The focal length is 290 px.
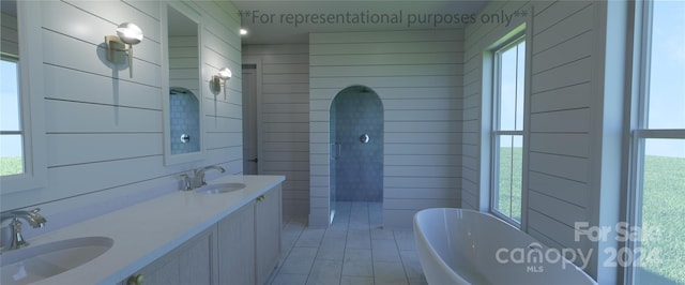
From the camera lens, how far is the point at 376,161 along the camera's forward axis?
537 cm

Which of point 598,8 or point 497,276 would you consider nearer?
point 598,8

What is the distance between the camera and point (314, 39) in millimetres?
3727

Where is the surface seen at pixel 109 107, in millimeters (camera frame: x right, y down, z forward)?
(-1191, -178, 1476)

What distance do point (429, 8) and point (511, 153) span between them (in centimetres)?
170

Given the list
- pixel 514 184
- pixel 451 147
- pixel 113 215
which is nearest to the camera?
pixel 113 215

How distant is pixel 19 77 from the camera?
1.07 m

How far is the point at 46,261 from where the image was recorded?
41.3 inches

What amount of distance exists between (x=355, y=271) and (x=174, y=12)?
2.53m

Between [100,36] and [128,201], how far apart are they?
87cm

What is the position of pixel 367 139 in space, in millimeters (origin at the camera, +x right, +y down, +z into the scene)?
(462, -49, 5301)

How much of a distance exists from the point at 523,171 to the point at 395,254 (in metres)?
1.50

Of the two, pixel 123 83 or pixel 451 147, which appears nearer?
pixel 123 83

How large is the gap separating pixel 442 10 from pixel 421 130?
140 centimetres

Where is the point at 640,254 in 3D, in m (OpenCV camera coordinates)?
(1.50, 0.56, 1.45)

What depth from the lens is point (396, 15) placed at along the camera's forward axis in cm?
324

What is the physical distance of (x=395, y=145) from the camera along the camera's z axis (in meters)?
3.75

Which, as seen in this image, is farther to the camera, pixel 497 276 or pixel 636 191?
pixel 497 276

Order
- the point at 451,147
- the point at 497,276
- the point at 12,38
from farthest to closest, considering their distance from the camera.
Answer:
the point at 451,147, the point at 497,276, the point at 12,38

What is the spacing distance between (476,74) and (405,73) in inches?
33.7

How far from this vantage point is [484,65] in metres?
3.00

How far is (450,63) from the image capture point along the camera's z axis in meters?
3.61

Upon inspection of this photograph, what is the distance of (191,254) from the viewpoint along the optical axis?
1.30 meters
